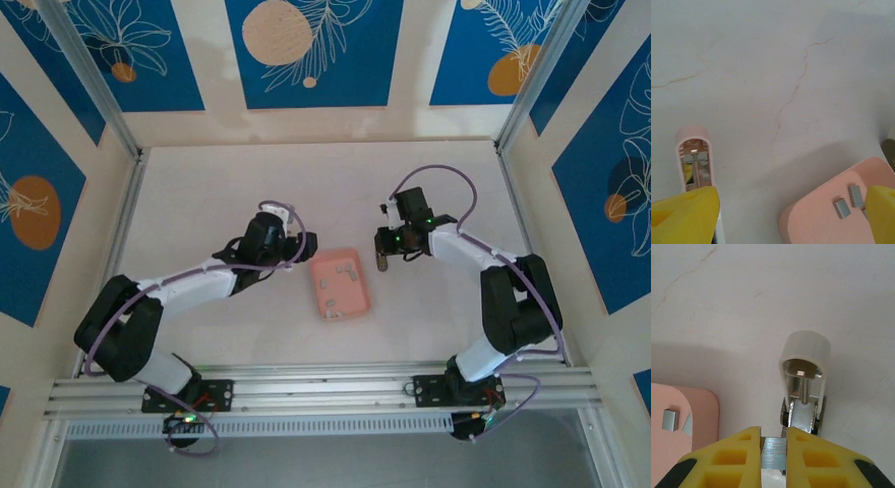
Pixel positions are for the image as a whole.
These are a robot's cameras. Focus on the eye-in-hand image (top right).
How should the TCP move vertically in its camera image, up or down, to point straight at the salmon-pink tray seen at (814, 223)? Down.
In gripper-forward terms, how far away is the salmon-pink tray seen at (814, 223) from the tips? About 0.065 m.
Figure out the distance from the fingertips to the pink stapler seen at (694, 162). About 0.084 m.
sideways move needed to align with the salmon-pink tray seen at (814, 223)? 0.023 m to the right.
